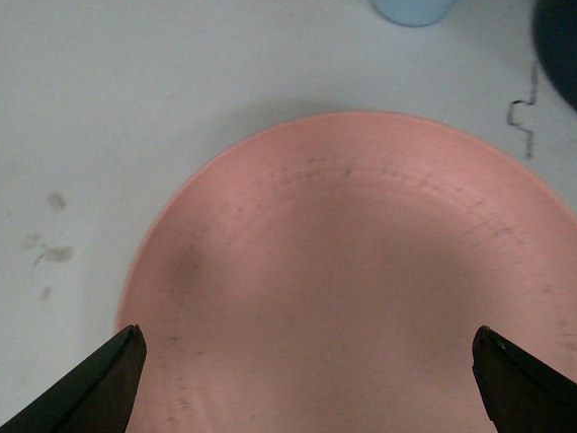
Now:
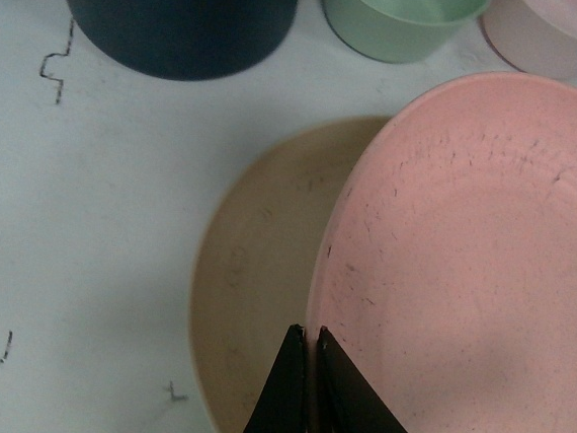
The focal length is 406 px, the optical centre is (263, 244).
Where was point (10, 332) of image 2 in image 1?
hidden
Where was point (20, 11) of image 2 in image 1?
[483, 48]
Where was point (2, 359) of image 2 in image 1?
hidden
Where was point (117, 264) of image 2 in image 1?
out of view
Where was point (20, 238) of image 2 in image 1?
[509, 301]
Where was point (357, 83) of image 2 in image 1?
out of view
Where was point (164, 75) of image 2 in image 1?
out of view
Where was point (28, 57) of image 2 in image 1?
[495, 100]
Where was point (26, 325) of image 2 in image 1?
hidden
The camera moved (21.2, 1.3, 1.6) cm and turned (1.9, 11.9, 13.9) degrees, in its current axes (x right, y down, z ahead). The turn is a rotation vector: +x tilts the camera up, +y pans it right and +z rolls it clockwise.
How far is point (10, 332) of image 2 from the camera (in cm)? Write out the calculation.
Match in image 1: hidden, so can't triangulate
Depth by eye ≈ 19.1 cm
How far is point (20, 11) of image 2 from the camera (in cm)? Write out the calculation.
Match in image 1: (483, 48)
Lens distortion: small
With the camera's turn undone = (483, 48) rotated by (-1.9, -11.9, -13.9) degrees = (336, 44)
Shift in x = 336 - 20 = 316 px
Pixels from centre = 336 - 263 = 73 px
Depth = (focal length · move right - pixels from centre · move ahead) / shift = (406 · 21.2 - 73 · 1.6) / 316 = (8607.2 - 116.8) / 316 = 8490.4 / 316 = 26.9 cm
